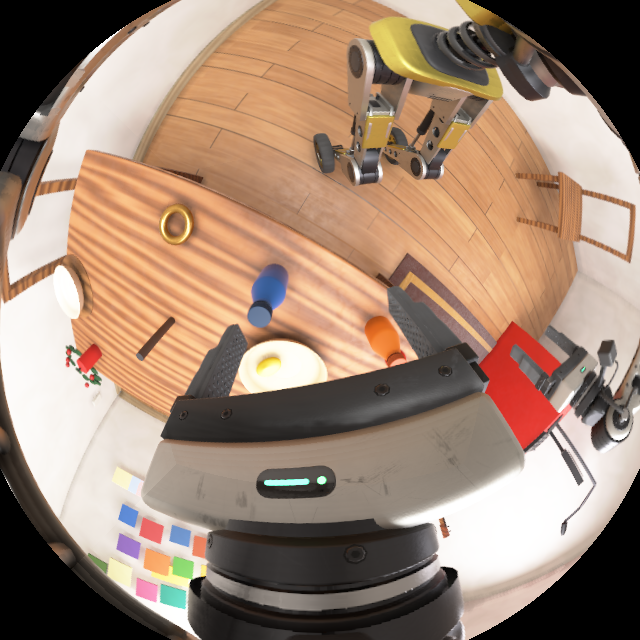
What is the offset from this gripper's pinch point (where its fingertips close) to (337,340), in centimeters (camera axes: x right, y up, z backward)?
(4.7, -5.0, -34.8)

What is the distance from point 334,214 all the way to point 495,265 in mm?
1296

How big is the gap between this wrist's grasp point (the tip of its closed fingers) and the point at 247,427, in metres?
0.104

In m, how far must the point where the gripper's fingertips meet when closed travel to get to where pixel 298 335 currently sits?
0.339

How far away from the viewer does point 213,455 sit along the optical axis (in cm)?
4.7

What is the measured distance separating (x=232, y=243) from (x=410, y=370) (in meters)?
0.405

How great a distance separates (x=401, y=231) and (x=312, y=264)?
3.028 feet

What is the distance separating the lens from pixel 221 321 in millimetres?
454

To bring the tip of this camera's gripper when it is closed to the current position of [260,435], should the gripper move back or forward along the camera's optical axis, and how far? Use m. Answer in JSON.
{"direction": "back", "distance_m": 0.100}

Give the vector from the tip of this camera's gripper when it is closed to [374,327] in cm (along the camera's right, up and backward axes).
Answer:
(12.1, -1.8, -29.0)

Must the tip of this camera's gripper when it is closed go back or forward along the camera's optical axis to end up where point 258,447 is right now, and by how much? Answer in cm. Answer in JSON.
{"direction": "back", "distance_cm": 10.4}

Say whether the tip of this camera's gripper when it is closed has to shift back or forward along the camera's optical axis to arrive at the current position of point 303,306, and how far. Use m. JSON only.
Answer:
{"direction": "forward", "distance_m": 0.299}

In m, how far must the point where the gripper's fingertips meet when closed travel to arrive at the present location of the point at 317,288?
0.288

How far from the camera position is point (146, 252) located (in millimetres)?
352

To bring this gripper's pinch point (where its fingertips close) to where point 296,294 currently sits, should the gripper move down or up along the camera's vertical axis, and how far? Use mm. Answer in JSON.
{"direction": "up", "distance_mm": 51}

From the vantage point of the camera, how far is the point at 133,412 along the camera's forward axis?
60.72 inches

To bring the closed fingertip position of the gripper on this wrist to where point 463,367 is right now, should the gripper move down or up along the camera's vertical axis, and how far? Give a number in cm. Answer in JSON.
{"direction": "down", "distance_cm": 1.6}

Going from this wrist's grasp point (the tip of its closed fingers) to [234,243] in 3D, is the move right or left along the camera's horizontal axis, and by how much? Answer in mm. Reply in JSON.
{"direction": "left", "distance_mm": 161}

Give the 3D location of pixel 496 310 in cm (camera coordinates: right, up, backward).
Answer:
(154.7, 8.3, -141.3)

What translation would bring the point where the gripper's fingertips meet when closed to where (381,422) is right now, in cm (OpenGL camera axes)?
(2.1, -2.8, 10.4)
